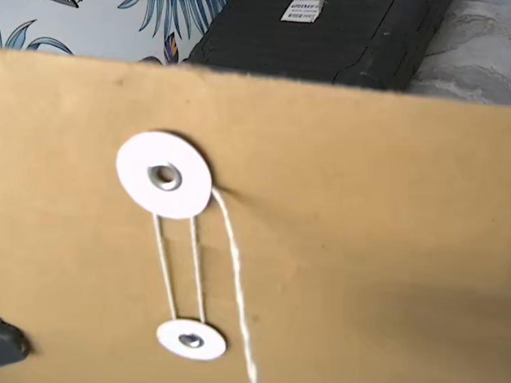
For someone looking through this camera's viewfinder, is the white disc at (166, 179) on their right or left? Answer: left
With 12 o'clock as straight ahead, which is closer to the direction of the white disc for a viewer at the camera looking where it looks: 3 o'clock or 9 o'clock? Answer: 9 o'clock
